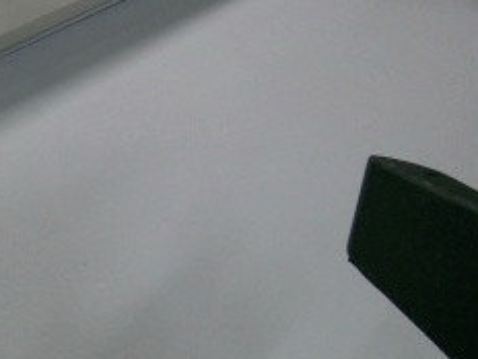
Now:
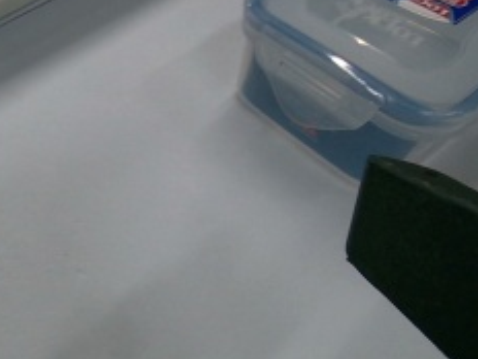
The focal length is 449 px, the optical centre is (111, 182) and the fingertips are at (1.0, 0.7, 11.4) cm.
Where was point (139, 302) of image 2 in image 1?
[151, 309]
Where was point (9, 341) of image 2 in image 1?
[29, 344]
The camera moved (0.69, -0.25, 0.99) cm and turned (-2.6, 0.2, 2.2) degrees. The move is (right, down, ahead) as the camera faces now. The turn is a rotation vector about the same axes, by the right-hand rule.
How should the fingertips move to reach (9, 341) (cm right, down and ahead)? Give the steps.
Same point in image 1: (29, 344)
Lens distortion: small
Without the rotation = (29, 344) rotated by (2.6, -0.2, -2.2) degrees = (34, 324)
Parallax in x = 34 - 9 = 25 px
Pixels from centre = 34 - 111 = -77 px
Depth = (focal length × move right - pixels from centre × move ahead) / parallax = (449 × 0.69 - (-77) × 0.99) / 25 = (309.81 - (-76.23)) / 25 = 386.04 / 25 = 15.4 cm
Right of the camera = (x - centre x) × depth / focal length = (9 - 111) × 15.4 / 449 = -3.5 cm
Down from the camera = (y - centre y) × depth / focal length = (341 - 182) × 15.4 / 449 = 5.5 cm
Offset = (right, down, depth) - fingertips = (-3.5, 5.5, 15.4) - (1.0, 0.7, 11.4) = (-4.5, 4.8, 4.0) cm
Would closing now pinch that exact spot? no
